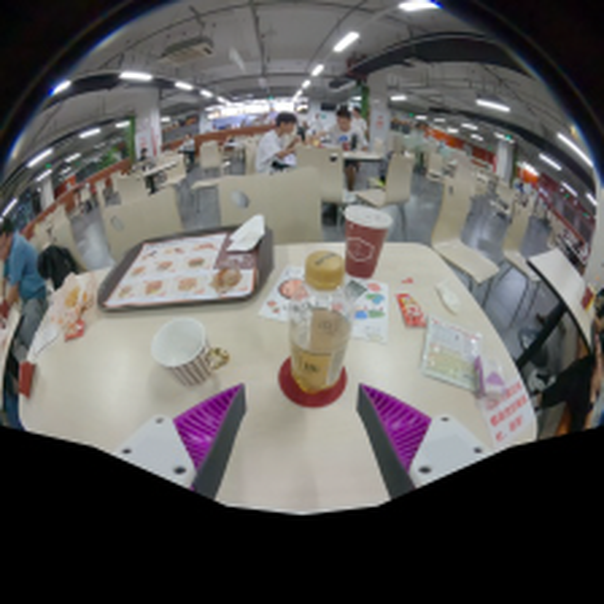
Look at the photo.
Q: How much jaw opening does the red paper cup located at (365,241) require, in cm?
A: 6.9 cm
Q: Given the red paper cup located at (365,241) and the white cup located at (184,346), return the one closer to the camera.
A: the white cup
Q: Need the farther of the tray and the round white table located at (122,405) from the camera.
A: the tray
